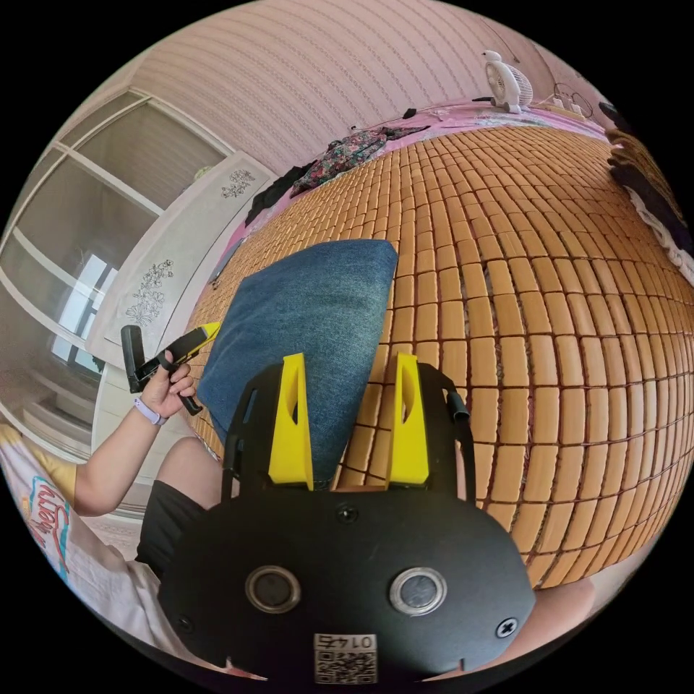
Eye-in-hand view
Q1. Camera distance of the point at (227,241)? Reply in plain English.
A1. From the lens, the point at (227,241) is about 43.5 inches away.

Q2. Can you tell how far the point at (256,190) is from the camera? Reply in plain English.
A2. As far as I can tell, the point at (256,190) is 48.2 inches from the camera.

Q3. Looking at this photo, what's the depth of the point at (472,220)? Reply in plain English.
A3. Along the camera's viewing axis, the point at (472,220) is 7.1 inches out.

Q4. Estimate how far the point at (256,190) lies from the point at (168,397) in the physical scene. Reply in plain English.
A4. In the real scene, the point at (168,397) and the point at (256,190) are separated by 68.8 inches, point to point.

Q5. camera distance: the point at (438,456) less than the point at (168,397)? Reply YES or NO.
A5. YES

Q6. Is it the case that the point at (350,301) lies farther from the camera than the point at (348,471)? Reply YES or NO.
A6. YES

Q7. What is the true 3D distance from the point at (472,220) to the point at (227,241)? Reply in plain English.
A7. The estimated distance from the point at (227,241) to the point at (472,220) is 57.8 inches.

